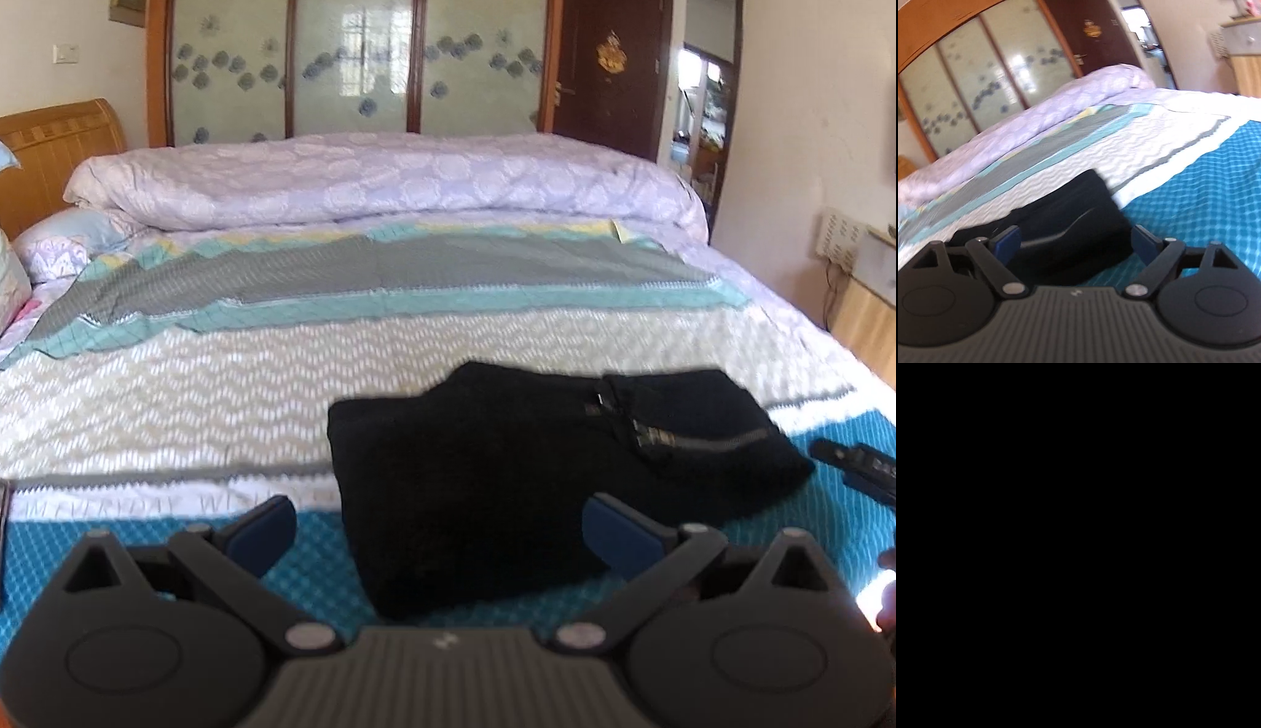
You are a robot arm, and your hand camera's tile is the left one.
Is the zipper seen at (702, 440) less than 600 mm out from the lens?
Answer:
yes
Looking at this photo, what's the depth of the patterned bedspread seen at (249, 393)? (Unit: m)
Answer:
~0.451 m
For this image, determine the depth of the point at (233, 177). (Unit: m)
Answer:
~1.114 m
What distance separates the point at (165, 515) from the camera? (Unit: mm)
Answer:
~302 mm
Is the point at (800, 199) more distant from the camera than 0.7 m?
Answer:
yes
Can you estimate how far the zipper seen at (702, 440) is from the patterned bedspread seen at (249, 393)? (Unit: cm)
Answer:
~45.5 cm
